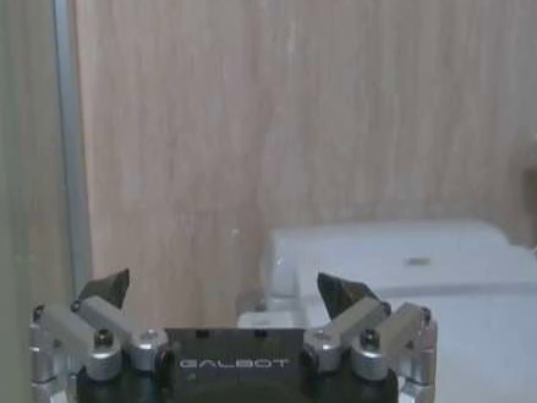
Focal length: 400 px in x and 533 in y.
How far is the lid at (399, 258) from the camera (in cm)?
64.4
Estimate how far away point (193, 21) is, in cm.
80.7
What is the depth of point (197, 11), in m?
0.805
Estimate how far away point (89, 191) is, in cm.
85.1
